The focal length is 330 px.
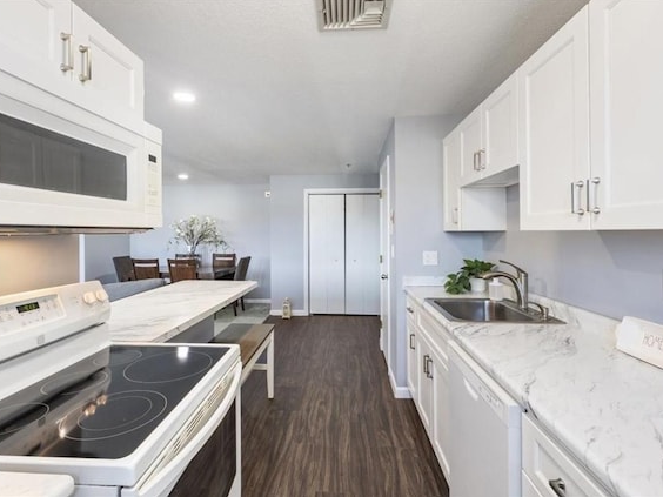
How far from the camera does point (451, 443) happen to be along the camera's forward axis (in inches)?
58.1

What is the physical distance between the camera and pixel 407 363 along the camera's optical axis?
2.68 m

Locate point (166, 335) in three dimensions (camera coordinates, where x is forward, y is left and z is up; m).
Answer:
(1.34, 0.69, -0.36)

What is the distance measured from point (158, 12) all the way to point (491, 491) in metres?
2.29

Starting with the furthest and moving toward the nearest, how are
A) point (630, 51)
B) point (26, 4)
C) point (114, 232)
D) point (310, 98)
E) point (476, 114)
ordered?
1. point (310, 98)
2. point (476, 114)
3. point (114, 232)
4. point (630, 51)
5. point (26, 4)

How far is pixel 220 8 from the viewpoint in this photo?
4.68ft

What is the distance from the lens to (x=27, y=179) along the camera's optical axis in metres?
0.74

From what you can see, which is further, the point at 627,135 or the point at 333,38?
the point at 333,38

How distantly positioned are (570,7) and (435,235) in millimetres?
1585

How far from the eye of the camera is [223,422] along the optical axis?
118 centimetres

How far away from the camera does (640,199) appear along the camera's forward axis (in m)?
0.96

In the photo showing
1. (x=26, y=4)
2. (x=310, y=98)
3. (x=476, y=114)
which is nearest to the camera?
(x=26, y=4)

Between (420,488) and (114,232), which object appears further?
(420,488)

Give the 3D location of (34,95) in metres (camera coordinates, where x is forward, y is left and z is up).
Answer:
(0.75, 0.71, 0.36)

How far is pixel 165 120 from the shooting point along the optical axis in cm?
281

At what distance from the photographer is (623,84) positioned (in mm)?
1002

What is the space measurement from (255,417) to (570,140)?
8.19ft

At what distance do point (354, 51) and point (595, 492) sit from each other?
1.97 metres

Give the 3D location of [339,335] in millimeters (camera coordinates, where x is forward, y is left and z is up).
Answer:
(4416, -94, -1178)

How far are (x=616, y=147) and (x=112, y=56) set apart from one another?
5.51ft

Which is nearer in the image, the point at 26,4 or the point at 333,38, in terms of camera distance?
the point at 26,4

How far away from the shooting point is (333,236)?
5445 mm

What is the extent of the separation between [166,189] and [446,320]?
21.3ft
